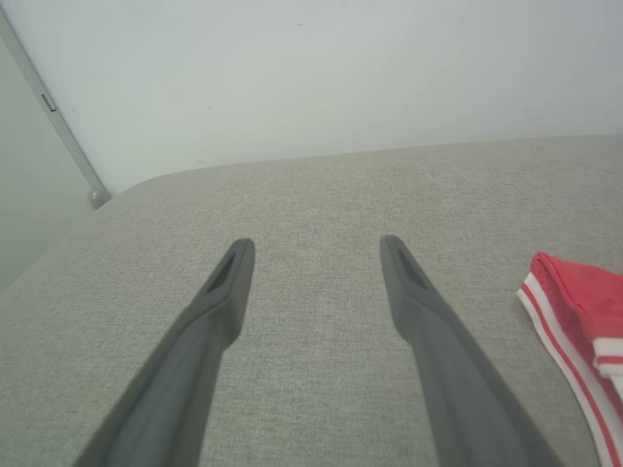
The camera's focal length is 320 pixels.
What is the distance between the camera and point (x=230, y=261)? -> 9.8 cm
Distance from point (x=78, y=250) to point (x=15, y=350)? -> 13.4 cm
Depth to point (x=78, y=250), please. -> 36.5 cm
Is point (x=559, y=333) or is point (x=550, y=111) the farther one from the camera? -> point (x=550, y=111)
